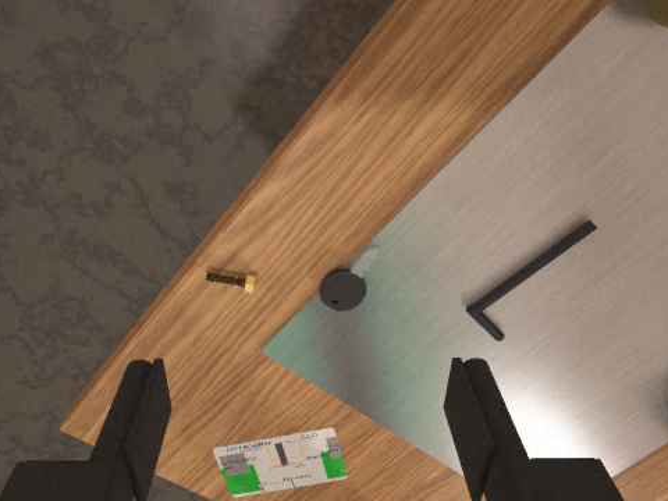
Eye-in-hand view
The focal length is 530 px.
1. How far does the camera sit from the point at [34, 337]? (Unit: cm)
I'd say 129.3 cm.
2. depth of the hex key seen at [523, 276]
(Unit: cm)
Around 29.9 cm.
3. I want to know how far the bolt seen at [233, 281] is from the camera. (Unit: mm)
Its depth is about 287 mm.
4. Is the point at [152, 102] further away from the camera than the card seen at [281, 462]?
yes
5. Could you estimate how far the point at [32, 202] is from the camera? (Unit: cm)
112.1 cm from the camera.
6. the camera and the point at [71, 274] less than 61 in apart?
yes
